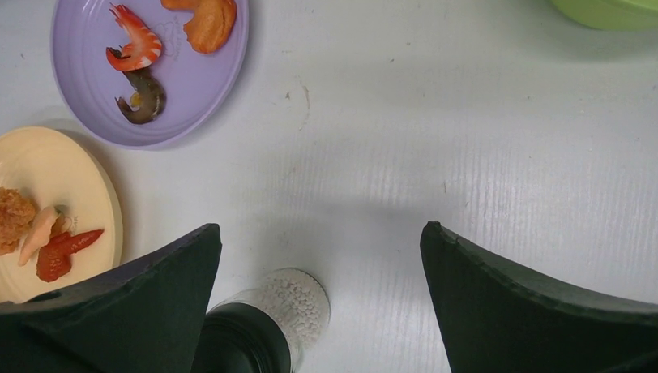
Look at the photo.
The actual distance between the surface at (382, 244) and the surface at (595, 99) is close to 17.2cm.
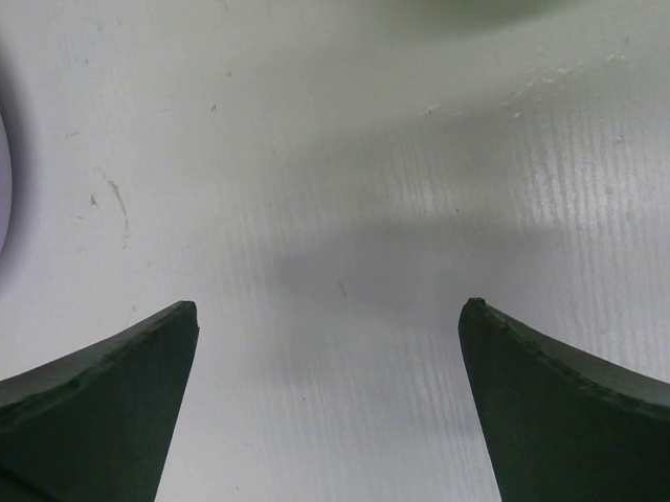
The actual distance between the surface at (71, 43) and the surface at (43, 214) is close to 9.2cm.
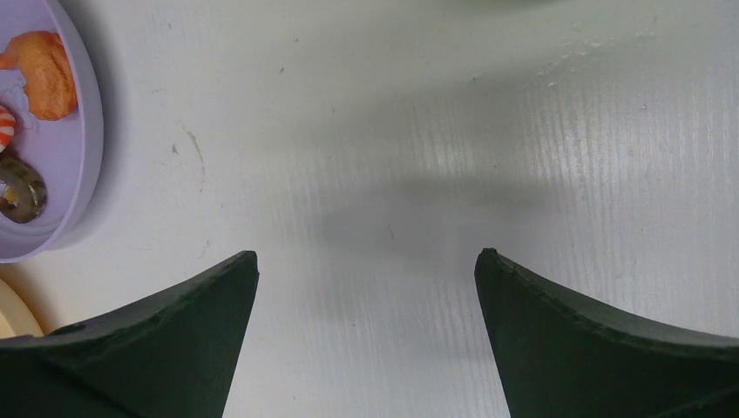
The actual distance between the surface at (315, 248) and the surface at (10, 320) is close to 23.8cm.
